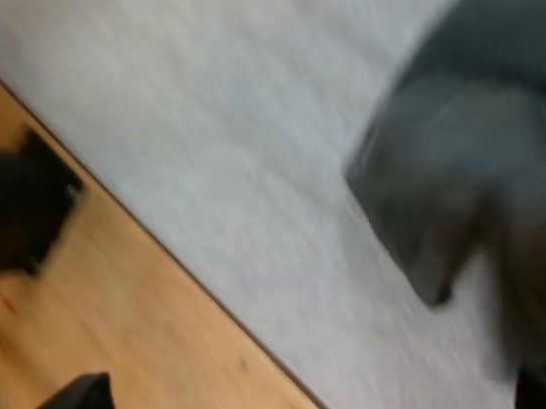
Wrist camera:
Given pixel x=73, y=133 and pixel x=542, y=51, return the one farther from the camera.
pixel x=73, y=133
